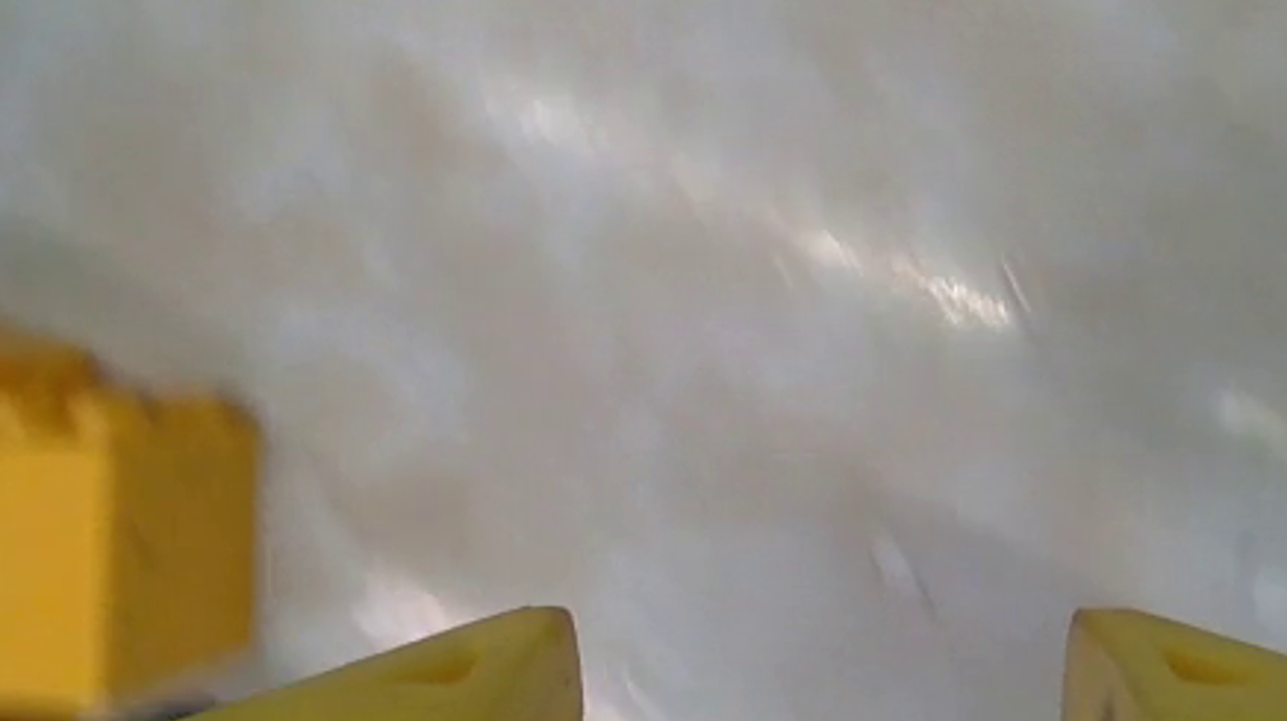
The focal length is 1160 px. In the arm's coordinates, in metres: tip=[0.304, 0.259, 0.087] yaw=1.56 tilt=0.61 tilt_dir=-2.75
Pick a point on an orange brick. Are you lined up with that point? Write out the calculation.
Orange brick: at (83, 510)
Spot straight below the gripper: (957, 530)
Gap right in the image ≈ -0.120 m
Gap up in the image ≈ 0.003 m
Image right, in the arm's axes = (cos(yaw), sin(yaw)) = (cos(1.56), sin(1.56)) = (0.011, 1.000)
Image up, in the arm's axes = (-sin(yaw), cos(yaw)) = (-1.000, 0.011)
Move = gap right * image right + gap up * image up = -0.120 * (0.011, 1.000) + 0.003 * (-1.000, 0.011) = (-0.004, -0.120) m
Goal = tip + move = (0.304, 0.259) + (-0.004, -0.120) = (0.300, 0.139) m
Length of the move = sqrt((-0.004)^2 + (-0.120)^2) = 0.120 m
Lined up (within 0.02 m)? 0.120 >= 0.02, so no
